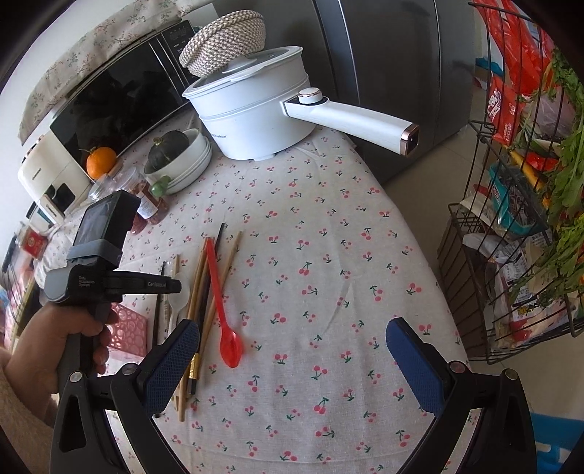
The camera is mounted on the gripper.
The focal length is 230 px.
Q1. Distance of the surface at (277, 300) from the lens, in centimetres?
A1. Approx. 25.2 centimetres.

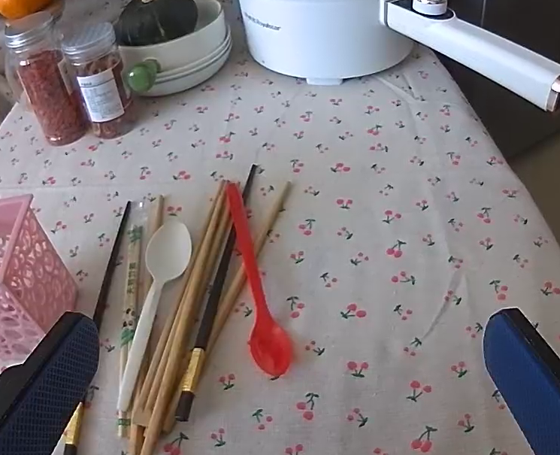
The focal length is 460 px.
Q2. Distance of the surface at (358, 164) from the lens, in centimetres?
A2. Approx. 42.4 centimetres.

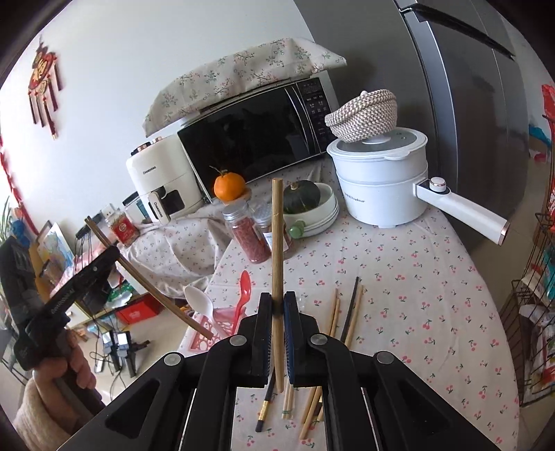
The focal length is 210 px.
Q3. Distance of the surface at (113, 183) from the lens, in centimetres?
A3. Approx. 79.1 centimetres.

